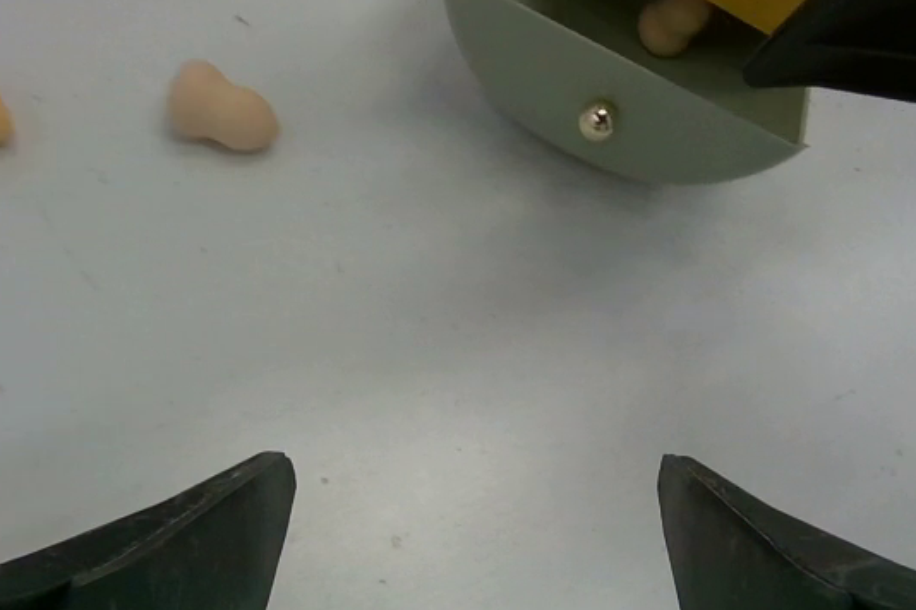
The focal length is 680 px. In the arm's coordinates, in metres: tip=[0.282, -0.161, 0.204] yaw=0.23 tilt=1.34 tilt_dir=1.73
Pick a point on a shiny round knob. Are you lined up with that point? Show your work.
Shiny round knob: at (599, 117)
Going straight down, the gripper lands at: (370, 594)
Error right in the image ≈ 0.097 m
Error up in the image ≈ 0.252 m
Image right, in the arm's axes = (cos(yaw), sin(yaw)) = (cos(0.23), sin(0.23)) = (0.974, 0.228)
Image up, in the arm's axes = (-sin(yaw), cos(yaw)) = (-0.228, 0.974)
Move = error right × image right + error up × image up = 0.097 × (0.974, 0.228) + 0.252 × (-0.228, 0.974) = (0.037, 0.268) m
Target = tip + move = (0.282, -0.161) + (0.037, 0.268) = (0.319, 0.107) m
Distance to move = √(0.037² + 0.268²) = 0.271 m
Lined up (within 0.02 m)? 0.271 ≥ 0.02, so no
